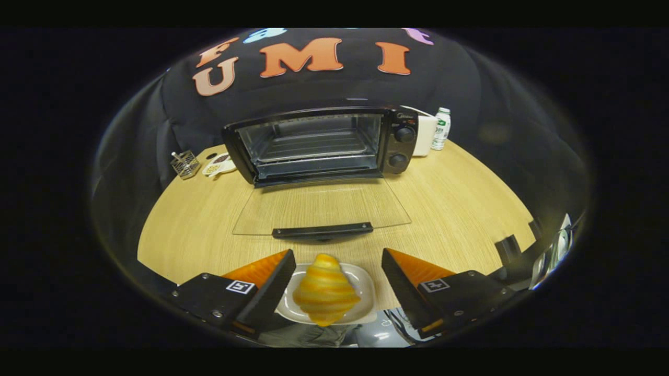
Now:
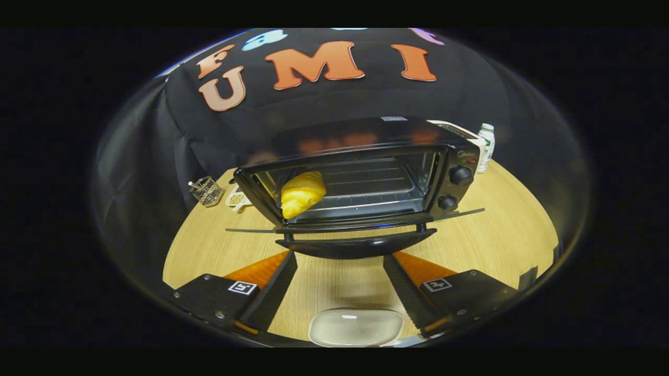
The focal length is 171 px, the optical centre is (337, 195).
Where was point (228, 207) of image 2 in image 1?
[204, 177]
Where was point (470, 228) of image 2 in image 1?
[426, 195]
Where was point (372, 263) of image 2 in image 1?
[330, 216]
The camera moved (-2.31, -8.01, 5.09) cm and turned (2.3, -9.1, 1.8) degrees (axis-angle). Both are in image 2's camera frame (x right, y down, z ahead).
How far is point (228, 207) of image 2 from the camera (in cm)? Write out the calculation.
In image 1: (204, 177)
Lens distortion: too large to triangulate
Estimated depth ≈ 48.5 cm
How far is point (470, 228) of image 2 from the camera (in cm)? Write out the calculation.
In image 1: (426, 195)
Lens distortion: too large to triangulate
Estimated depth ≈ 29.7 cm
